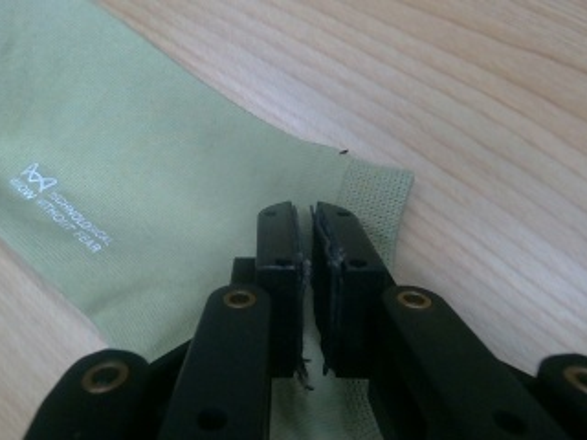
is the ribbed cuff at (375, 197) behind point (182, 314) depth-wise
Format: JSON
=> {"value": true}
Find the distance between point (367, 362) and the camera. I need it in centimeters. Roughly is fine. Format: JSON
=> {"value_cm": 8}
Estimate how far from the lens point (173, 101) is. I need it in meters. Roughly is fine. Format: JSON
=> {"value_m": 0.13}
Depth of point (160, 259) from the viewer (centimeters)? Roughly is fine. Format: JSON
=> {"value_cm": 10}
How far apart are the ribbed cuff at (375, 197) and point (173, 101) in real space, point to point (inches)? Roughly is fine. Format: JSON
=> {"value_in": 3}
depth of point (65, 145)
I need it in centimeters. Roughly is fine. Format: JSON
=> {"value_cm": 12}
